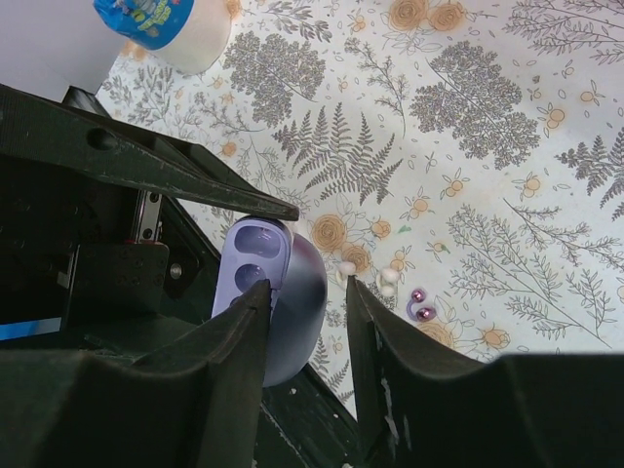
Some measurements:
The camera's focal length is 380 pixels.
The range from the camera to the spot at pixel (x=401, y=448) is 6.6 cm.
Checking the spot at pixel (x=246, y=278) against the spot at pixel (x=58, y=406), the farther from the camera turns out to be the spot at pixel (x=246, y=278).
As far as I can tell, the spot at pixel (x=178, y=59) is 48.0 cm from the camera.
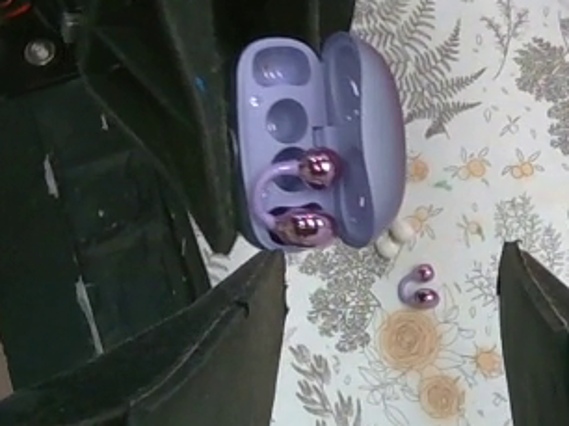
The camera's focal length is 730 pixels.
The range from the camera to the spot at pixel (x=97, y=408) is 7.5 cm.
Checking the spot at pixel (x=344, y=214) against the spot at pixel (x=54, y=25), the farther from the camera turns out to be the spot at pixel (x=54, y=25).
As far as I can tell, the spot at pixel (x=105, y=279) is 50.1 cm from the camera.
